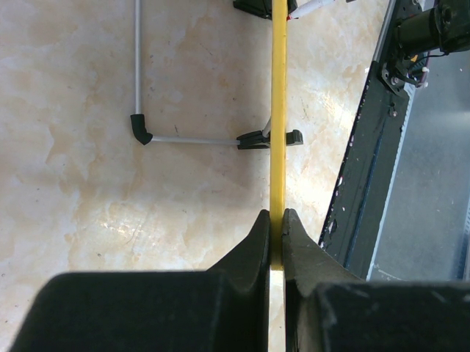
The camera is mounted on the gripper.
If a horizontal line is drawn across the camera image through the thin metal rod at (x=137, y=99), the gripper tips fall below it.
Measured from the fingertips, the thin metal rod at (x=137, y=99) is 18.5 cm away.
